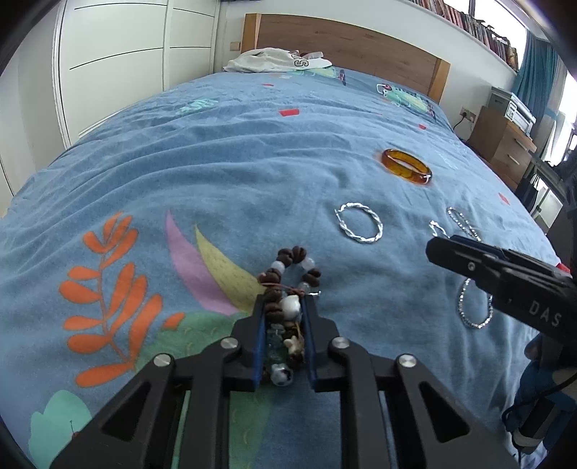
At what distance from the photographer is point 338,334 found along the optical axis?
0.084 meters

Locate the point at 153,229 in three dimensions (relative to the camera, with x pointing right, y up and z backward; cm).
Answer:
(-9.4, 1.0, -13.8)

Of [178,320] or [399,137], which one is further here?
[399,137]

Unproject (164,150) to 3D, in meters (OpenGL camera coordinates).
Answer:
(-0.137, 0.105, -0.209)

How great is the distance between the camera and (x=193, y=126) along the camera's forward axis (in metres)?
0.244

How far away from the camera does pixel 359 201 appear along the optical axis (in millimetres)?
183

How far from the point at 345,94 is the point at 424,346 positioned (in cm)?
82.9

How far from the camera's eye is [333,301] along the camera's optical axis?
123 millimetres

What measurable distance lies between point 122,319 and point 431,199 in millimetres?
298

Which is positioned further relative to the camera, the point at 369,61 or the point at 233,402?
the point at 369,61

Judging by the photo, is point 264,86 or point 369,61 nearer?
point 264,86

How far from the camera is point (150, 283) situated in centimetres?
11.4

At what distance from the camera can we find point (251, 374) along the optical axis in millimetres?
67

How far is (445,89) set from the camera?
1068mm

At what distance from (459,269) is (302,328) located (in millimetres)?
105

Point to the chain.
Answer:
(474, 307)

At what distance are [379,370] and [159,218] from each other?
0.163m

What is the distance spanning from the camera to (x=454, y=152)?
0.459m
